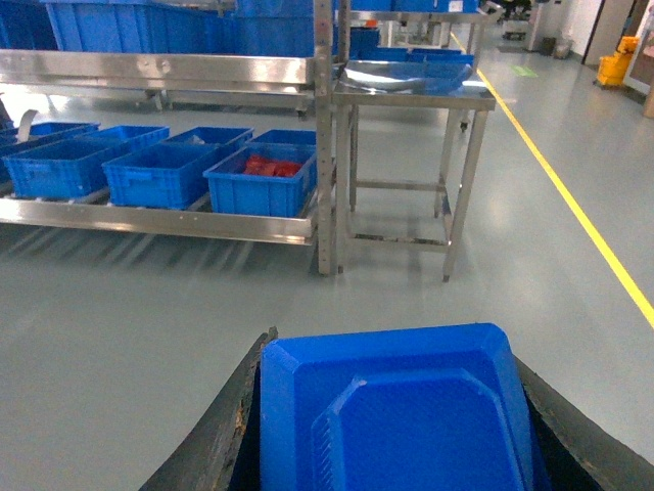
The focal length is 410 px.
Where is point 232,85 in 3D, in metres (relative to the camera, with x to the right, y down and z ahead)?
(-0.318, -0.525, 1.266)

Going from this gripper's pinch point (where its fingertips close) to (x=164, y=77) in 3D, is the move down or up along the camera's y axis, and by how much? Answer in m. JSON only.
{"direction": "up", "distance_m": 0.581}

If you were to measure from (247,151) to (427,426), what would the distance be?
6.344 feet

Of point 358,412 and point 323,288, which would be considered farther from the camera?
point 323,288

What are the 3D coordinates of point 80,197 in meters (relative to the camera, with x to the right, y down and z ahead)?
(-1.056, -0.240, 1.697)

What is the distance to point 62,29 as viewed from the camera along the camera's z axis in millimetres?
1311

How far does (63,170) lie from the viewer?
1654 mm

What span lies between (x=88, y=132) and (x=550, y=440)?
8.991 feet

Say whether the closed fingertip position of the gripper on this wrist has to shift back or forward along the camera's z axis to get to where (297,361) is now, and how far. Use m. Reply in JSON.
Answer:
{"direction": "back", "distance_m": 0.032}

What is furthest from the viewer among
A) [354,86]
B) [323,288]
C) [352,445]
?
[323,288]

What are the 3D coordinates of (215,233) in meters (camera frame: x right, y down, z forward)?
(-0.468, -0.086, 1.603)

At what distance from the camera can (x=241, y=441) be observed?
6.6cm

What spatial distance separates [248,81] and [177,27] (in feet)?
1.420

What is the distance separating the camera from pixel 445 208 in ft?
6.543

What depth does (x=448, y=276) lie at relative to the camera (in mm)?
1825

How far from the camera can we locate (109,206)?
161.2cm

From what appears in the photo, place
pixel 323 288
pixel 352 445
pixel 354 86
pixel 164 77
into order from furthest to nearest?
pixel 323 288
pixel 354 86
pixel 164 77
pixel 352 445

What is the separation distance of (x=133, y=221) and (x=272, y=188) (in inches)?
23.32

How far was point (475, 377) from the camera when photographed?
2.68 inches

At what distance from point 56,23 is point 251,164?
81.9 cm

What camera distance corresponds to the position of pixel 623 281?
1.843m

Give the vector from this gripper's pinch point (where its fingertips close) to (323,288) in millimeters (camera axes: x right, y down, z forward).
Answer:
(-62, 121, 1683)

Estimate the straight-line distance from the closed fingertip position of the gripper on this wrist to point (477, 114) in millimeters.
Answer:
1465

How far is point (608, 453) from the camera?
0.065m

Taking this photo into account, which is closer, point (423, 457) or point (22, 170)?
point (423, 457)

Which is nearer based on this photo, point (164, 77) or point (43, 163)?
point (164, 77)

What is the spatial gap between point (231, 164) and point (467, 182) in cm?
94.7
